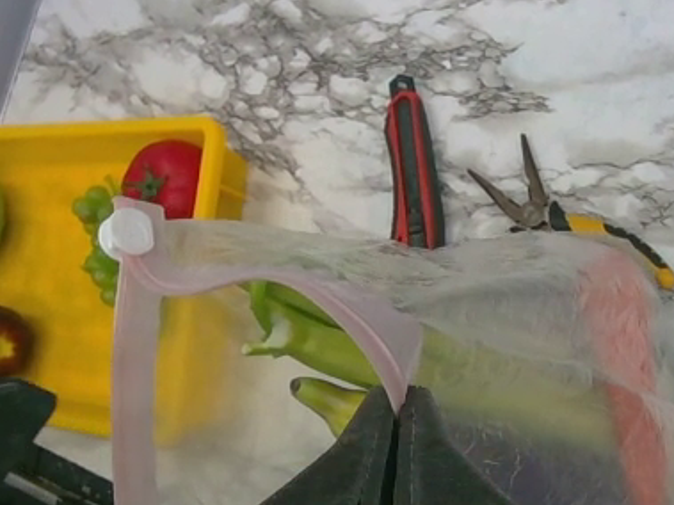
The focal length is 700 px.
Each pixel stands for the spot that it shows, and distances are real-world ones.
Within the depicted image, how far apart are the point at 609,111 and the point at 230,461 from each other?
15.16 inches

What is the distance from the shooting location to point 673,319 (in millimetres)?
418

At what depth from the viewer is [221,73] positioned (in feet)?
2.084

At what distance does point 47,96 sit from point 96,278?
0.237 metres

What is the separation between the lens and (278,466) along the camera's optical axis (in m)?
0.531

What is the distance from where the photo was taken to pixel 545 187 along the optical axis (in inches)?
18.74

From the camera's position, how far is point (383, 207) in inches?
21.01

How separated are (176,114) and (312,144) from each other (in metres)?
0.145

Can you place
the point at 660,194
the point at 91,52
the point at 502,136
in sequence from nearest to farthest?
the point at 660,194, the point at 502,136, the point at 91,52

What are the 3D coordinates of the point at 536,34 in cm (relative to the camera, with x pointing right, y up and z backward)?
(14.5, 15.8, -50.4)

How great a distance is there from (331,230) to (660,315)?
9.92 inches

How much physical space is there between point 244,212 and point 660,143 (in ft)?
1.072

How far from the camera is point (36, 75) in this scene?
74.8 cm

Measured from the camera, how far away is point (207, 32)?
65.3cm

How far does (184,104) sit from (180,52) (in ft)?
0.166

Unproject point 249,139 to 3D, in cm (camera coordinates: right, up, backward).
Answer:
(-7.1, 9.3, -60.6)

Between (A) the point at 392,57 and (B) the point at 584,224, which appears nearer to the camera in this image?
(B) the point at 584,224

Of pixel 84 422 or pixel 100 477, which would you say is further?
pixel 100 477

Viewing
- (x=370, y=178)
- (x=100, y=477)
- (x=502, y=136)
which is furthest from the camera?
(x=100, y=477)

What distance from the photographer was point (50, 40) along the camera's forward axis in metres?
0.748

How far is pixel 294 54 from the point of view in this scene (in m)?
0.603

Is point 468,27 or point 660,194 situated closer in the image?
point 660,194

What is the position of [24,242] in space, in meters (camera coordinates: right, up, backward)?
(-0.293, 0.007, -0.705)
